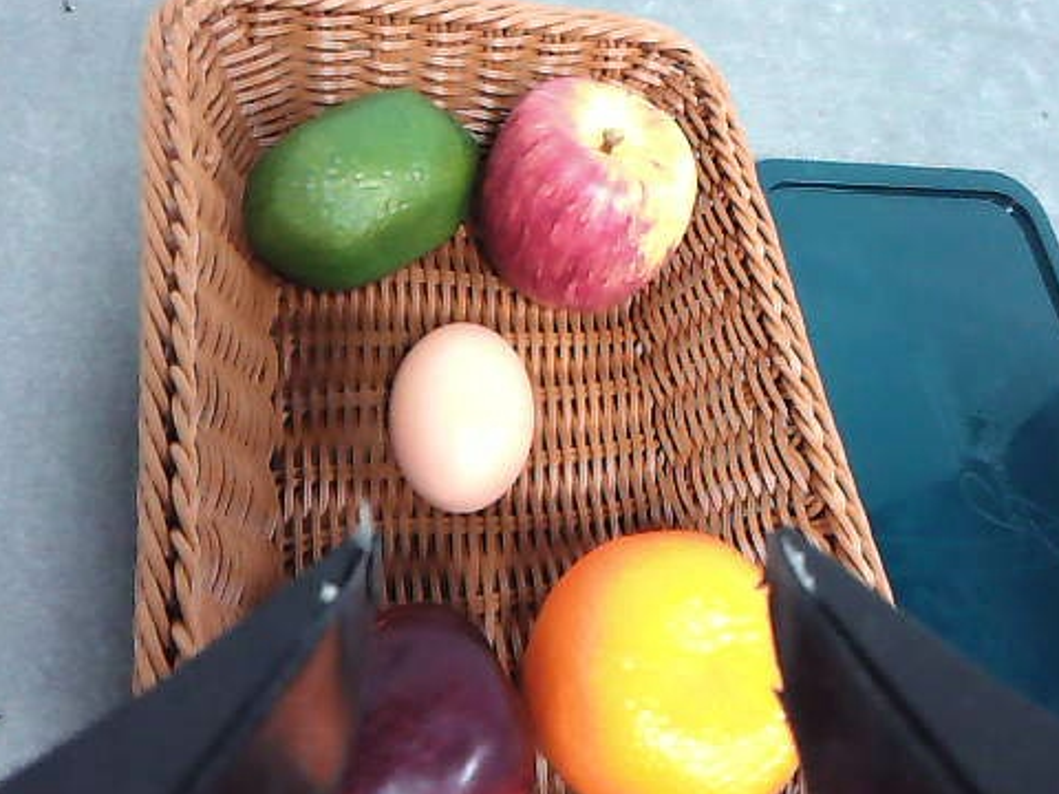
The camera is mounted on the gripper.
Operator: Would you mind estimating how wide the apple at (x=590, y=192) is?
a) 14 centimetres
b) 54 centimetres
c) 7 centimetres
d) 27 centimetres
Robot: c) 7 centimetres
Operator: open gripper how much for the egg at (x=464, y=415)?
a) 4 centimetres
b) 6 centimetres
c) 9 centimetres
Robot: a) 4 centimetres
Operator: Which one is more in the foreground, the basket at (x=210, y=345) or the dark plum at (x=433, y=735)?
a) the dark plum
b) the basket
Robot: a) the dark plum
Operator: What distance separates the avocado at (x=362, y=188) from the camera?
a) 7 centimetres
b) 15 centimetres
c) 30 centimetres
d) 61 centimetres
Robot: c) 30 centimetres
